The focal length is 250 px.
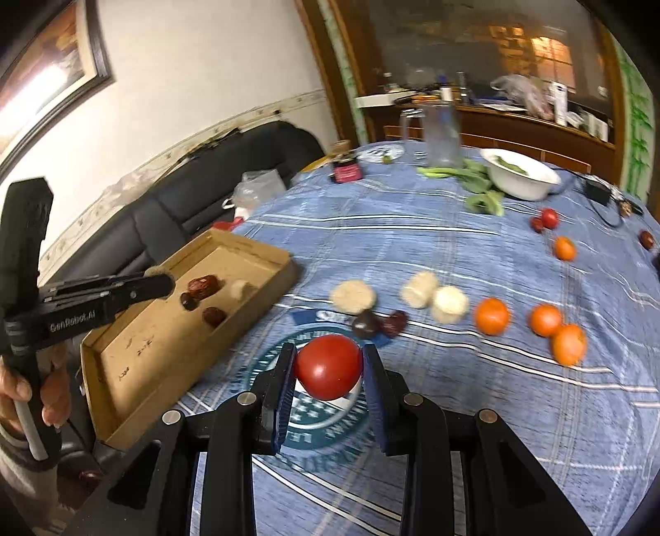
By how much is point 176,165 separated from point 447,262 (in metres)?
1.327

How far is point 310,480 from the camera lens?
142 mm

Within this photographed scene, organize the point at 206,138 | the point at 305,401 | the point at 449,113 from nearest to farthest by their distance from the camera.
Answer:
the point at 305,401 < the point at 449,113 < the point at 206,138

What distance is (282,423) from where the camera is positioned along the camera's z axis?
7.2 centimetres

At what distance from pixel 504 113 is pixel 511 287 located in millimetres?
828

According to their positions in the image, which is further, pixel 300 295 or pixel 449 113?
pixel 449 113

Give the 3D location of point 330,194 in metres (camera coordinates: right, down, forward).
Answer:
(0.008, -0.156, 0.423)

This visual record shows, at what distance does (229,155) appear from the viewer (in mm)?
1059

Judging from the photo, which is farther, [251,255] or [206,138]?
[206,138]

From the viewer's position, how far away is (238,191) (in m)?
0.780

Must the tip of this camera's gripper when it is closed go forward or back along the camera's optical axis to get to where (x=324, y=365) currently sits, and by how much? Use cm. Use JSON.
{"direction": "back", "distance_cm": 2.6}

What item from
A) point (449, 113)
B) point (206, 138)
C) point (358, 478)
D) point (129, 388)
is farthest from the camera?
point (206, 138)

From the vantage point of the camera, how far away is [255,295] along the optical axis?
252 millimetres

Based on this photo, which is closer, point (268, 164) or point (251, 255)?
point (251, 255)

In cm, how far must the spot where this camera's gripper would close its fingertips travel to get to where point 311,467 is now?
9.9

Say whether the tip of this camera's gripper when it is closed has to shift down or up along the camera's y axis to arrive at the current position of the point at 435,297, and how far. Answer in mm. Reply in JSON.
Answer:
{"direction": "up", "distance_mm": 26}

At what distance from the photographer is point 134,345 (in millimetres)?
268

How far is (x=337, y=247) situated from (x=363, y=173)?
25.9 centimetres

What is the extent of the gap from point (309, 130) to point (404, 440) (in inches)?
68.21

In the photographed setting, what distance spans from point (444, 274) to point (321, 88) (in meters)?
1.740

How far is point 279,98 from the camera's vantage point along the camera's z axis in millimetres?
1237

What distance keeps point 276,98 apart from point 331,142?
504mm

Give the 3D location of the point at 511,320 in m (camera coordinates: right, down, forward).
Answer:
(0.170, 0.033, 0.186)

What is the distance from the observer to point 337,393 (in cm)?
10.5

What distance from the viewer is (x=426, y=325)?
0.216 m

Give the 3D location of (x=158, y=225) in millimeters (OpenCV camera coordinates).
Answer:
(-734, -259, 916)

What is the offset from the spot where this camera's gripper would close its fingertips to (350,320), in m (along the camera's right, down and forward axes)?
(0.023, -0.001, 0.114)
